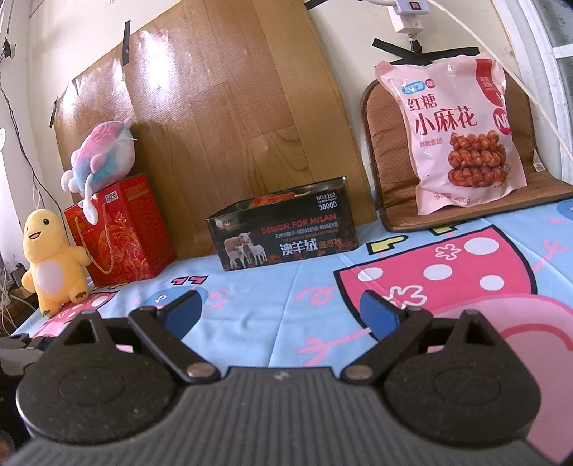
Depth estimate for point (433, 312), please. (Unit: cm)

It's roughly 16.3 cm from the lens.

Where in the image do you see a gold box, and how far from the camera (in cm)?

I can't find the gold box in this picture.

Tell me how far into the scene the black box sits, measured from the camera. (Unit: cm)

33.8 cm or so.

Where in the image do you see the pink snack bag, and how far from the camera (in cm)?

(457, 133), 28.1 cm

